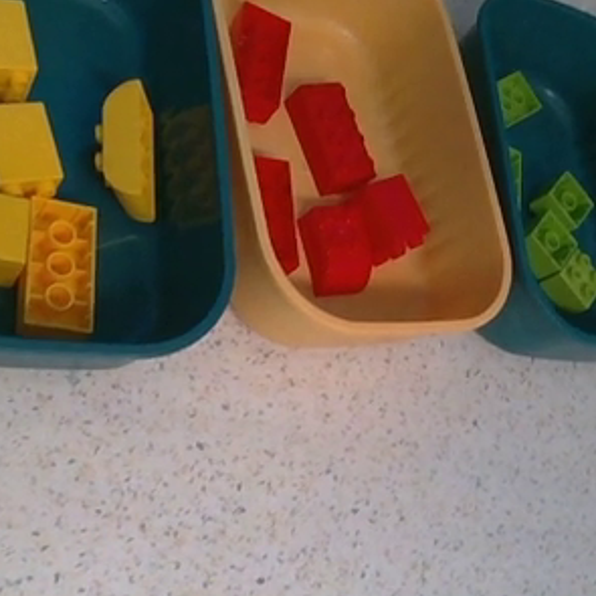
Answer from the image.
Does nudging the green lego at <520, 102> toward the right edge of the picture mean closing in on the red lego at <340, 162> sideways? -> No.
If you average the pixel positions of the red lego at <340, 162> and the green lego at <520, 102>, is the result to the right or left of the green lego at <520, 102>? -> Left.
